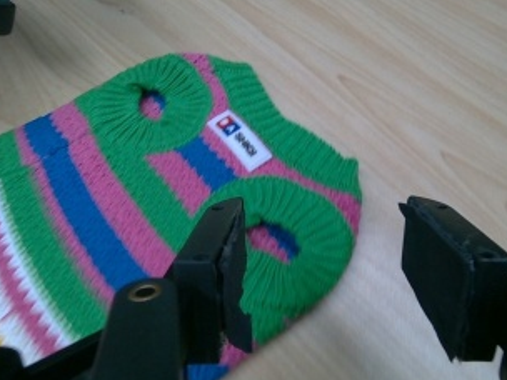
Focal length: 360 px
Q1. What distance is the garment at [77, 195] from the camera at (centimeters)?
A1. 16.8

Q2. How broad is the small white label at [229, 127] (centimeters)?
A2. 1.4

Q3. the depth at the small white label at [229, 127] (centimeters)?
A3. 18.6

